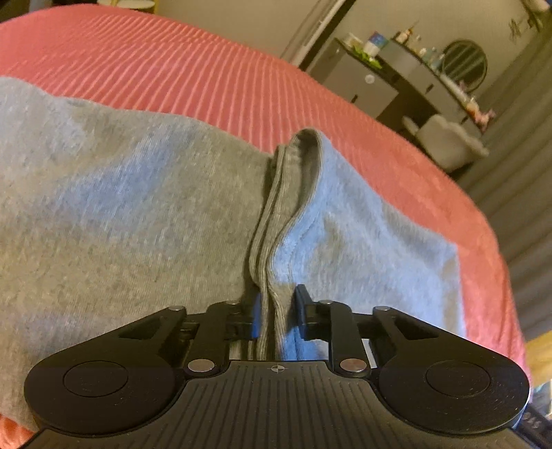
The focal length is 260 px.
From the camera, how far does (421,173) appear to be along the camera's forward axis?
1.777 ft

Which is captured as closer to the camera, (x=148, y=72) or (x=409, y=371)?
(x=409, y=371)

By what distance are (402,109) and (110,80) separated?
1.61 m

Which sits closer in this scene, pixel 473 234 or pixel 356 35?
pixel 473 234

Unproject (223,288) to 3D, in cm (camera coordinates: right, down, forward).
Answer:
(-3.2, 3.4, 14.5)

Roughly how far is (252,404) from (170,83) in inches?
13.42

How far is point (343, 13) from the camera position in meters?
1.05

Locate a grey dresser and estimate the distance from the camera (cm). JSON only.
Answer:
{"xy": [362, 86], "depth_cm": 124.3}

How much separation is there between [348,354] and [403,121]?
5.579 feet

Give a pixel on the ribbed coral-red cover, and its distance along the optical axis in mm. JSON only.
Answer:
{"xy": [214, 79], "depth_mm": 319}

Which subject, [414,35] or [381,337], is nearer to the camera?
[381,337]

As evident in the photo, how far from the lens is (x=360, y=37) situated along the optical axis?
1.26 metres

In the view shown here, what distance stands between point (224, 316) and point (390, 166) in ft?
1.51

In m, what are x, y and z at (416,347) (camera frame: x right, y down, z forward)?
(0.041, 0.035, 0.063)

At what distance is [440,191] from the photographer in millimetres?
563

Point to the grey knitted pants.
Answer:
[138,214]

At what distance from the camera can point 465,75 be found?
4.229 feet

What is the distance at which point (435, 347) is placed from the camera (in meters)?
0.06

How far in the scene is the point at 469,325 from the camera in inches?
12.73

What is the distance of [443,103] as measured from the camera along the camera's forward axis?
1.23 meters
